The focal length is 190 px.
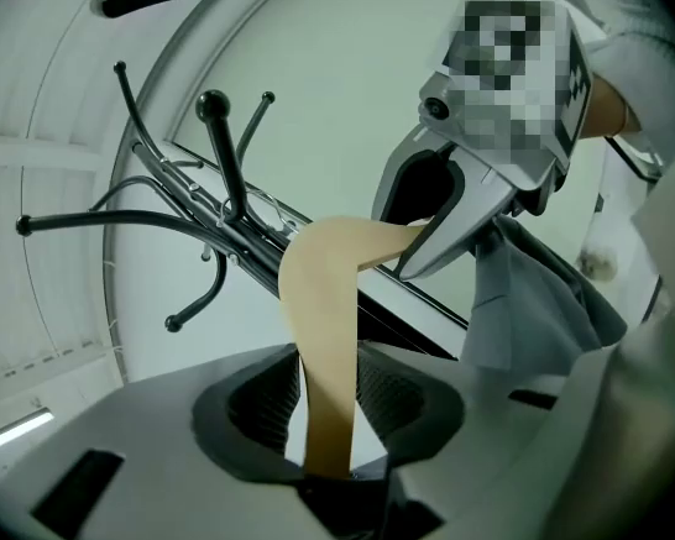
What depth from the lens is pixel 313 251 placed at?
0.110m

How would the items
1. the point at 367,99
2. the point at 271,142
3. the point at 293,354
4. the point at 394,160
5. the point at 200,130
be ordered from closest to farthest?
1. the point at 293,354
2. the point at 394,160
3. the point at 367,99
4. the point at 271,142
5. the point at 200,130

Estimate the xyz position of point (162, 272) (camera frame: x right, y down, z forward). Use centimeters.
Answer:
(-76.9, 2.7, 63.4)

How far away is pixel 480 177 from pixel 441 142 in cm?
4.2

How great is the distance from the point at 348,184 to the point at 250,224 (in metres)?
0.481

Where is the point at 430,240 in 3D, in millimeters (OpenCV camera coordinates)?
(62, -19, 117)

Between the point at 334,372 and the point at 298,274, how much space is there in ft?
0.183

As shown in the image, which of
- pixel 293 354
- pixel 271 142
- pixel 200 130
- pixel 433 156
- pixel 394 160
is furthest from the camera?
pixel 200 130

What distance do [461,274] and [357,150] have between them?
52.9 centimetres

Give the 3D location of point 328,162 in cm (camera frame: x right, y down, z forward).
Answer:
(-2.8, -36.6, 57.3)

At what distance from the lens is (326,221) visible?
11.6 centimetres

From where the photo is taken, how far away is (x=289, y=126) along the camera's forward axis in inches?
22.59

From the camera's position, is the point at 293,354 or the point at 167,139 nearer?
the point at 293,354

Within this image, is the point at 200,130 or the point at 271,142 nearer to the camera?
the point at 271,142

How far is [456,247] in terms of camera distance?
0.360 feet

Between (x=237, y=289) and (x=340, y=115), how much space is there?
69.9cm

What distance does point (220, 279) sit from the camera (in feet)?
0.599

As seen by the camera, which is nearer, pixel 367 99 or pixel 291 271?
pixel 291 271

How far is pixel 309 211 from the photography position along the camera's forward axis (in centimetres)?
62.1

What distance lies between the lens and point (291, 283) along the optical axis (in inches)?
4.09

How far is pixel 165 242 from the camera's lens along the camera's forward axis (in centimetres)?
62.1

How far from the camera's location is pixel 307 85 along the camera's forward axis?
1.719 ft

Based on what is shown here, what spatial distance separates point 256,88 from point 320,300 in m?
1.002
